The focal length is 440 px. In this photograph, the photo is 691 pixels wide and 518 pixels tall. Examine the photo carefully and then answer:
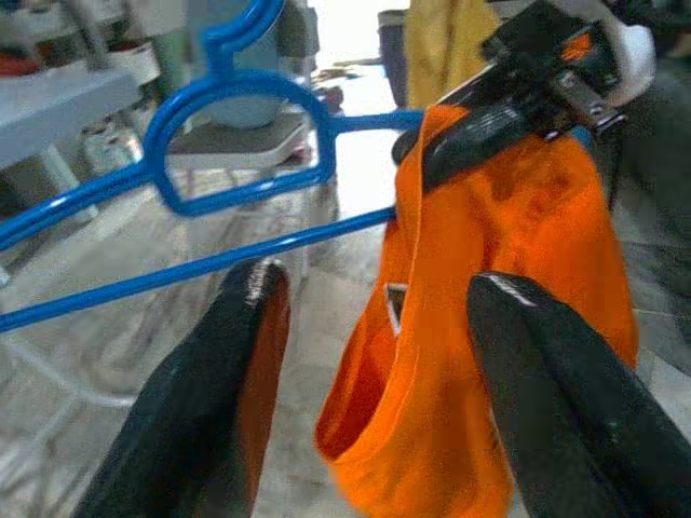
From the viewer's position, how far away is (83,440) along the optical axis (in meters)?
0.968

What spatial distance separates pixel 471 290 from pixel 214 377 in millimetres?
64

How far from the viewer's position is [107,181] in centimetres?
24.3

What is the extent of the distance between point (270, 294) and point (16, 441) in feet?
4.013

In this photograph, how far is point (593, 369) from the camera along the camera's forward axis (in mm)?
63

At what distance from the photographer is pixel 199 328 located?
0.072m

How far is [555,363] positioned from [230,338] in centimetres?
5.0

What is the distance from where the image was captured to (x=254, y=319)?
73 mm

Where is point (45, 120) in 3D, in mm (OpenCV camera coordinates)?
(-403, -183, 581)

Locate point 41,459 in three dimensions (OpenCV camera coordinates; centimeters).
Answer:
(-66.8, 44.3, 95.0)

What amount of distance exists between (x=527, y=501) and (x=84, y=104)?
74.6 cm

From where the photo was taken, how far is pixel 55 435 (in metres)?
0.984

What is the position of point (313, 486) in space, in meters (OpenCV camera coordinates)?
(-0.069, 0.466, 0.881)

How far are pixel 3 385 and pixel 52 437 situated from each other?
0.784 ft

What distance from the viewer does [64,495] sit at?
89.3cm

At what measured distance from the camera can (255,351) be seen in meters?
0.067

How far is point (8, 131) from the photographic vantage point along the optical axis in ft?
1.759
